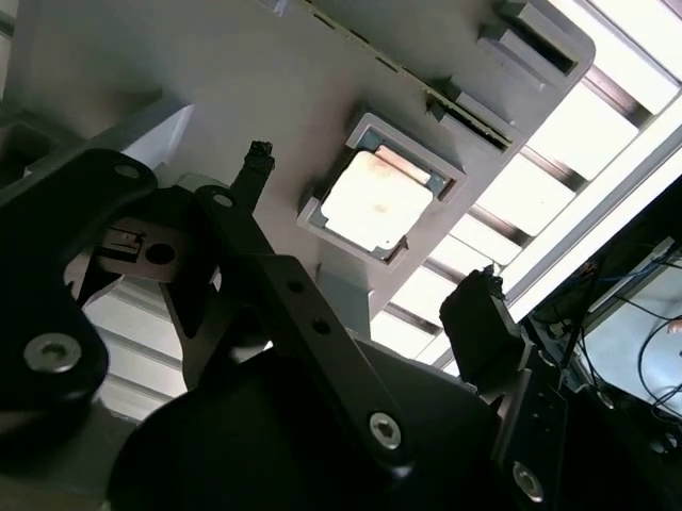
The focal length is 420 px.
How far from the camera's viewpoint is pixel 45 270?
6.6cm

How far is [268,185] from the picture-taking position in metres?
0.213

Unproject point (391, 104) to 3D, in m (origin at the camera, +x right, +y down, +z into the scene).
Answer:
(0.024, -0.067, 0.190)

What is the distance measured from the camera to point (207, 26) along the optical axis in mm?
175

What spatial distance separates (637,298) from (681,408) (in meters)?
0.578

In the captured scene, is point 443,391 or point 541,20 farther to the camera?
point 541,20

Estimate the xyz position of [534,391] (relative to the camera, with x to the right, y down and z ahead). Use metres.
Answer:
(0.043, 0.030, 0.092)

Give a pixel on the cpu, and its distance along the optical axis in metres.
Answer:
(375, 201), 0.200 metres

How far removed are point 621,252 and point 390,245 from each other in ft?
4.045

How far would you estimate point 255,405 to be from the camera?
6.6 cm

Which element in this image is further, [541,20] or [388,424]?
[541,20]

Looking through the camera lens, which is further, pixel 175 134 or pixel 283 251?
pixel 283 251

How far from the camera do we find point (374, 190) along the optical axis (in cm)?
19.7

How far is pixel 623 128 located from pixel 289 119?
0.160m

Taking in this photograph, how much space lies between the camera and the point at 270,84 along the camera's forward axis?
0.613 feet

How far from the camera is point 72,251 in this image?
0.073 metres

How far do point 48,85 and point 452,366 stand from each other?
278 mm

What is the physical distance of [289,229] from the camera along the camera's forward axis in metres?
0.225
